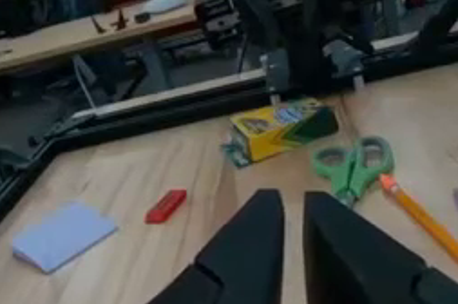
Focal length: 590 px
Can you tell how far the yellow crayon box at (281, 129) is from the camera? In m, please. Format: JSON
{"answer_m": 0.62}
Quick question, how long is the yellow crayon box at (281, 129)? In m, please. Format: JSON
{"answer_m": 0.13}
